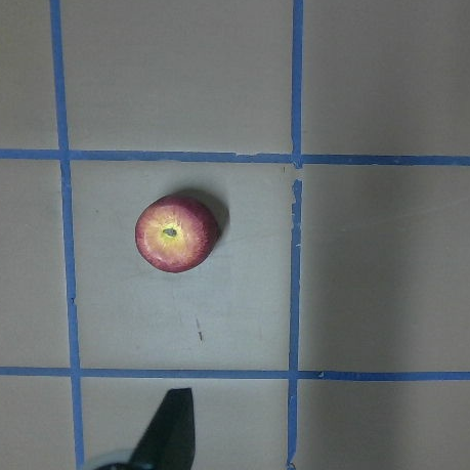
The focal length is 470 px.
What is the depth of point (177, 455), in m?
0.128
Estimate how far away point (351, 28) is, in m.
0.472
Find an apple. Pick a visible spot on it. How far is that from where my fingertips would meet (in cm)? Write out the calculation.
Where the fingertips would meet: pixel (335, 396), depth: about 16.0 cm
Apple: pixel (176, 231), depth: about 44.0 cm
Ahead = object depth - fingertip depth = 44.0 - 16.0 = 28.0 cm
Right of the fingertips: about -12.5 cm
Down from the fingertips: about -5.2 cm
Straight-line distance = sqrt(ahead^2 + right^2 + down^2) = sqrt(28.0^2 + (-12.5)^2 + (-5.2)^2) = 31.1 cm
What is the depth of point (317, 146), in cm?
48.9
